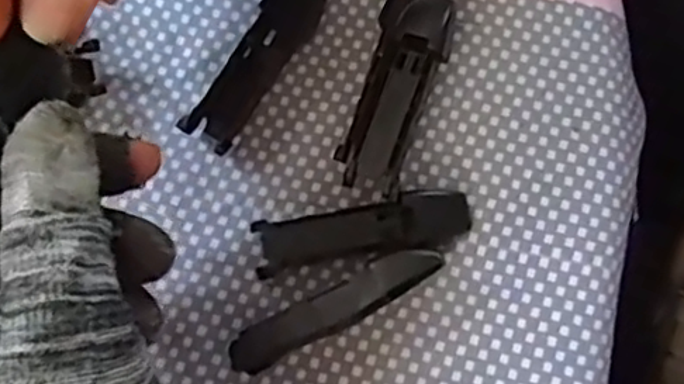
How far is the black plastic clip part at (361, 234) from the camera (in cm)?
25.5
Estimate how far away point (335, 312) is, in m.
0.240
